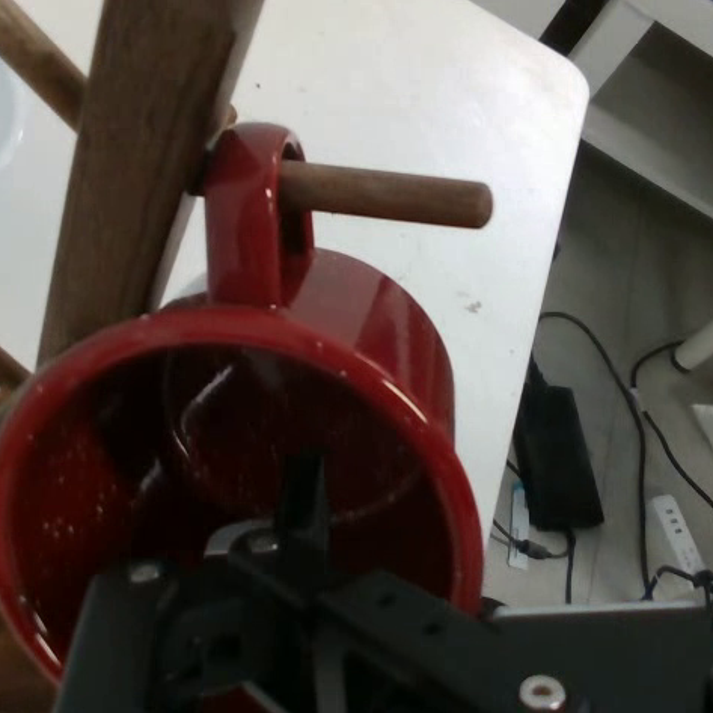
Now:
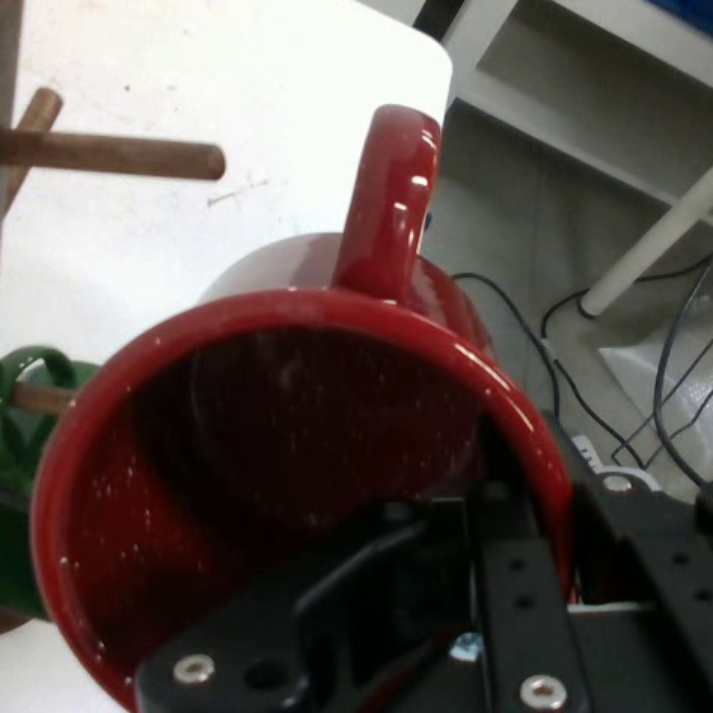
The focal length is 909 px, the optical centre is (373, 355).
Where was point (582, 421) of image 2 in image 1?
[669, 479]
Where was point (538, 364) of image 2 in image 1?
[625, 413]
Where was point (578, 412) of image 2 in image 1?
[665, 469]
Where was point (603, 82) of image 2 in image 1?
out of view
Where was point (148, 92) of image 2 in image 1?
[278, 92]
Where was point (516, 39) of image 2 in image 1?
[632, 77]
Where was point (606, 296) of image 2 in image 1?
[703, 349]
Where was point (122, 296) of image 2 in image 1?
hidden
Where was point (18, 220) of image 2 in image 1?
hidden
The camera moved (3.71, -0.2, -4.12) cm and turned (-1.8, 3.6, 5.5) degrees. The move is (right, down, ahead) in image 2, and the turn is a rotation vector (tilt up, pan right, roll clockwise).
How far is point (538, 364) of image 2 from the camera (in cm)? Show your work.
Match in image 1: (625, 413)
Lens distortion: small
With the camera's turn undone = (625, 413) rotated by (1.8, -3.6, -5.5) degrees = (567, 362)
Shift in x = 567 - 538 = 29 px
Pixels from centre = 567 - 373 = 194 px
Depth = (focal length · move right - pixels from centre · move ahead) / shift = (909 · 3.71 - 194 · (-4.12)) / 29 = (3372.39 - (-799.28)) / 29 = 4171.67 / 29 = 143.9 cm
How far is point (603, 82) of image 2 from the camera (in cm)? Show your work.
Match in image 1: out of view, so can't triangulate
Depth by eye ≈ 148.6 cm
